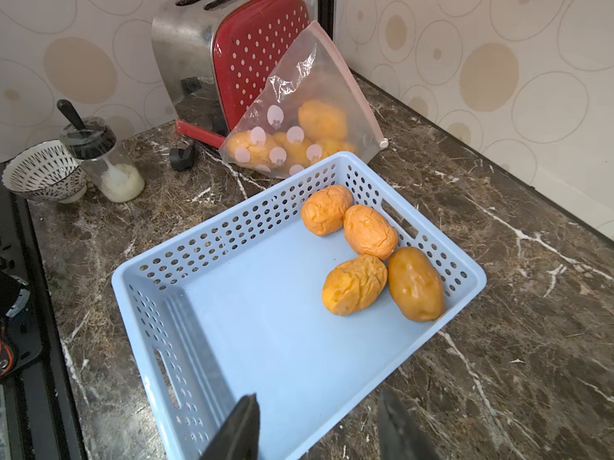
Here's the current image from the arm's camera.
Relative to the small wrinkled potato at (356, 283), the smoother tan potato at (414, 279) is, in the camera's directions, 2.7 in to the right, 0.2 in up and 0.0 in forward.
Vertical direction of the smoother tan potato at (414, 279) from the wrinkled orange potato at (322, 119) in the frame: down
